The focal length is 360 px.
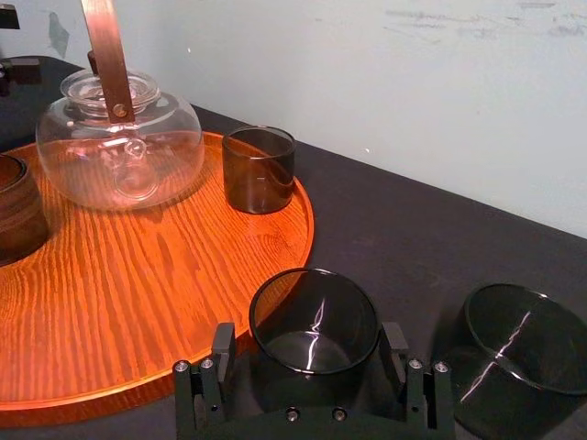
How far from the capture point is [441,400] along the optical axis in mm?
140

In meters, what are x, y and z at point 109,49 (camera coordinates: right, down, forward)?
(-0.127, -0.120, 0.244)

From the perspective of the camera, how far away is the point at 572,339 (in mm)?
188

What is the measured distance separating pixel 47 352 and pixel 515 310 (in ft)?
0.903

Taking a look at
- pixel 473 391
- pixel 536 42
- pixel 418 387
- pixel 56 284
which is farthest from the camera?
pixel 536 42

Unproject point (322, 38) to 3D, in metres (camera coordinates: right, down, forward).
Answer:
(0.030, -0.212, 0.404)

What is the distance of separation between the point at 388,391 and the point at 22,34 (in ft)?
3.153

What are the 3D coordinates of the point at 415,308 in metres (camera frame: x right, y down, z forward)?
(0.086, 0.060, 0.259)

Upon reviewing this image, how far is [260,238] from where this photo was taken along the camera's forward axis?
30.6cm

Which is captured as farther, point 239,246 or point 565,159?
point 565,159

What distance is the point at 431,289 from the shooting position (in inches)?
10.85

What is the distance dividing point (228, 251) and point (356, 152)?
0.234m

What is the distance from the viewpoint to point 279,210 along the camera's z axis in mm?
337

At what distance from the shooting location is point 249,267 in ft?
0.918

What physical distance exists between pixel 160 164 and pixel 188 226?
5.7 cm

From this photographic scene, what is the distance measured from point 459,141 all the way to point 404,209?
0.318 feet

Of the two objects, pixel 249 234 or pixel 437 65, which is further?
pixel 437 65

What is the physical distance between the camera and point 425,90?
0.372 m

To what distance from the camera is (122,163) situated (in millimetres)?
289

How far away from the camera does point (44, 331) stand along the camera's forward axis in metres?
0.222

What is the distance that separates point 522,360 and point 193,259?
0.767 ft

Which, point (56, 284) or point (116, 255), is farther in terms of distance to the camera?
point (116, 255)

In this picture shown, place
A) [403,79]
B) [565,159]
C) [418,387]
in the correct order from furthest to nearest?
[403,79] > [565,159] > [418,387]
